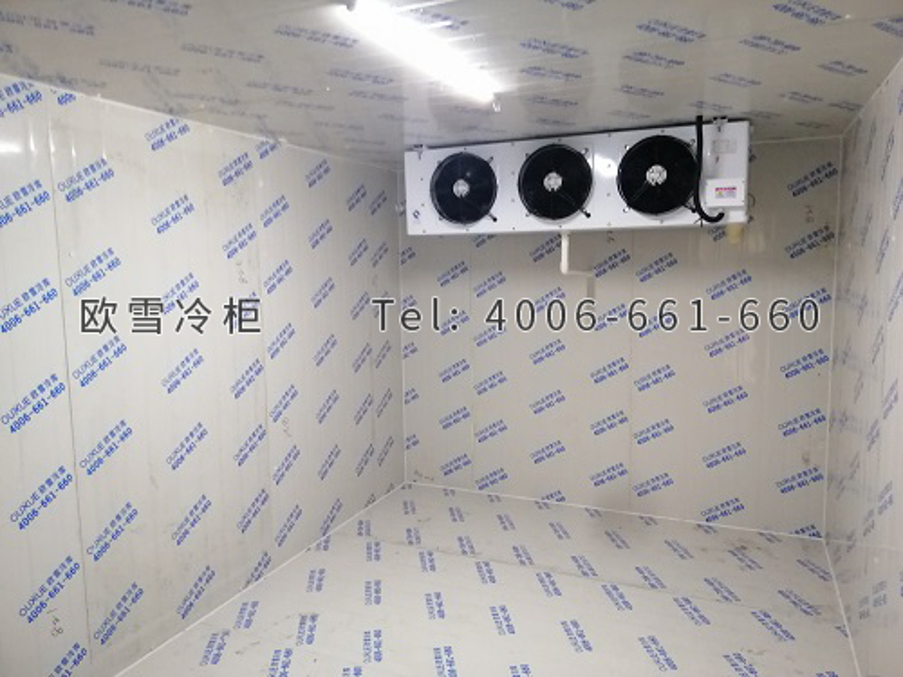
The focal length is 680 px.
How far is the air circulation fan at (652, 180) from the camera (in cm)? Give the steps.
Opposite edges: (616, 176), (698, 175)
Real size ~ 35.1 cm
Apparent size = sqrt((698 - 616)**2 + (176 - 175)**2) = 82 px
Depth = focal length * real size / apparent size = 680 * 35.1 / 82 = 291.1 cm
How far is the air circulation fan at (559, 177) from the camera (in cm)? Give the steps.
Opposite edges: (554, 143), (554, 221)
Real size ~ 35.6 cm
Apparent size = 221 - 143 = 78 px
Depth = focal length * real size / apparent size = 680 * 35.6 / 78 = 310.4 cm
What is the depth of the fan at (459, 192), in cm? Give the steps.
Opposite edges: (463, 151), (463, 225)
Real size ~ 35.7 cm
Apparent size = 225 - 151 = 74 px
Depth = focal length * real size / apparent size = 680 * 35.7 / 74 = 328.1 cm
